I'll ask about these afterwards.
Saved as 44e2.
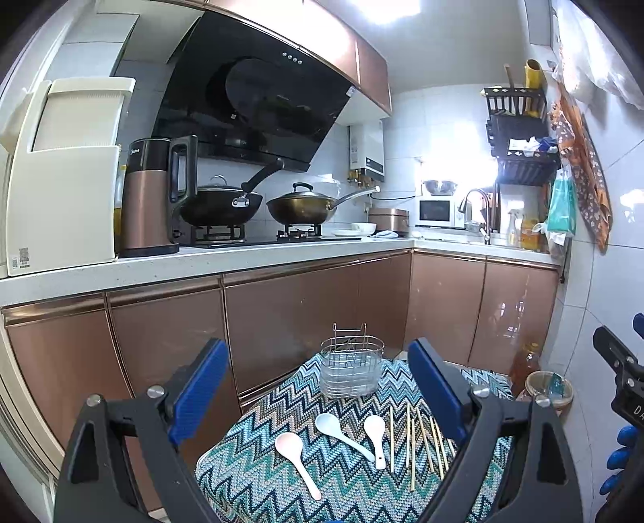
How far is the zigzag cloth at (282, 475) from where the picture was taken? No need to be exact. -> 12 inches
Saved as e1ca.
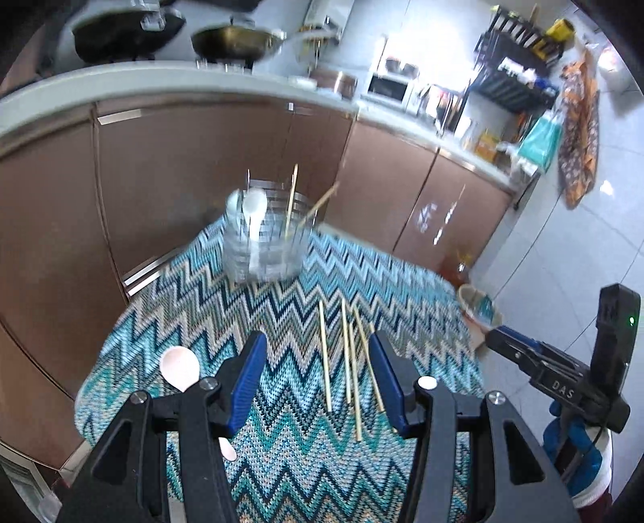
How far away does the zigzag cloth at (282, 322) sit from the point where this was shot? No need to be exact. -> 15 inches
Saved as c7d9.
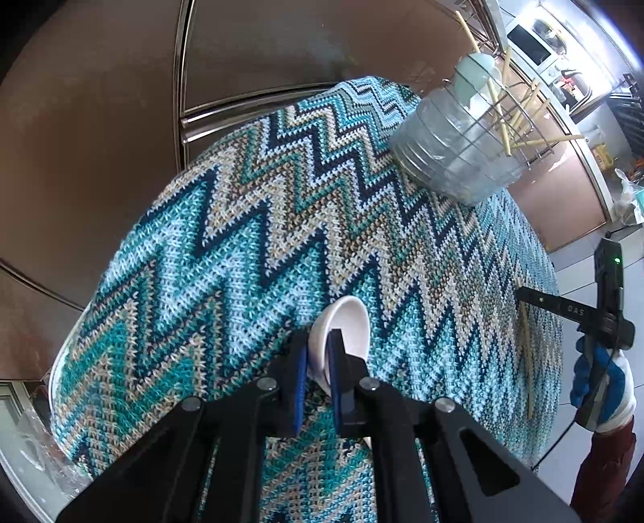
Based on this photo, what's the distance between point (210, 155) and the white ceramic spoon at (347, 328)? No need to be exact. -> 5 inches
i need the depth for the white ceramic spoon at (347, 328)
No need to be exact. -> 5 inches
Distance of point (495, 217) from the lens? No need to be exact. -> 11 inches
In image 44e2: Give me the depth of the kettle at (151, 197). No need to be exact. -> 16 inches
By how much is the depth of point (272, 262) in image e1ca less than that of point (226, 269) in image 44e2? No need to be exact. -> 5 inches
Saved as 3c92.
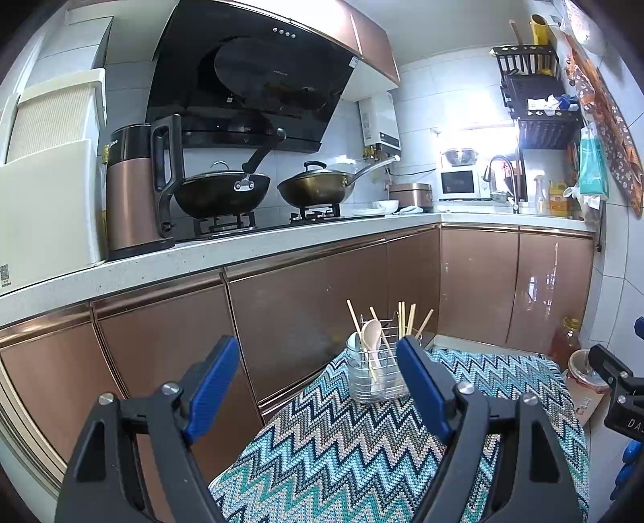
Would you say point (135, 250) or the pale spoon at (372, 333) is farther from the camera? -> the pale spoon at (372, 333)
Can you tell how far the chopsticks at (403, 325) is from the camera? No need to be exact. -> 19 inches
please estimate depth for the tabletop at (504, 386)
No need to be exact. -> 15 inches
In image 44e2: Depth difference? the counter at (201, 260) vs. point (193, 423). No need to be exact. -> 15 inches
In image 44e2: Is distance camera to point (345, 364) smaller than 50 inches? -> yep
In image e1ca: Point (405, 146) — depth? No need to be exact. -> 42 inches
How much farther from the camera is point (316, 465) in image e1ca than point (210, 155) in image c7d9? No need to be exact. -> 3 inches
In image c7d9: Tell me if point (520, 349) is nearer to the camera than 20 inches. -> yep
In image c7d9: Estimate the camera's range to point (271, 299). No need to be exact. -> 5 inches
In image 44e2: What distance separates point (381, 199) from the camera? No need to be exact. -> 80 inches
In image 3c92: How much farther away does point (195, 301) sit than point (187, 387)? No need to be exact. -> 13 inches
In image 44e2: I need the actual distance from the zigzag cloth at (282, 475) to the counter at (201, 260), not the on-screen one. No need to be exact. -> 17 inches
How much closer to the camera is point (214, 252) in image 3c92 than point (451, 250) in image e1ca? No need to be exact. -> 32 inches
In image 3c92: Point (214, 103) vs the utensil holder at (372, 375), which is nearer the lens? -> the utensil holder at (372, 375)
